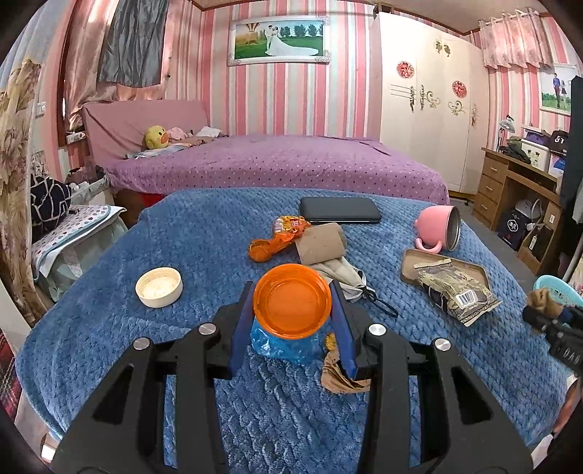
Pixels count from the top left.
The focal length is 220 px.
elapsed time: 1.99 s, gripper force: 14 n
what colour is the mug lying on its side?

pink

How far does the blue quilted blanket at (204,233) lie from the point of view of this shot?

About 36.2 centimetres.

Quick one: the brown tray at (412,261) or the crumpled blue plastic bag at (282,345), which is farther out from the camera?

The brown tray.

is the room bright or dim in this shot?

bright and evenly lit

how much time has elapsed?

1.99 s have elapsed.

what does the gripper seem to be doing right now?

holding up a round orange object

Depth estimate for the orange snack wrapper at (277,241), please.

About 29.0 centimetres.

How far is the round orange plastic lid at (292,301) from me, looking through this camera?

About 11.5 centimetres.

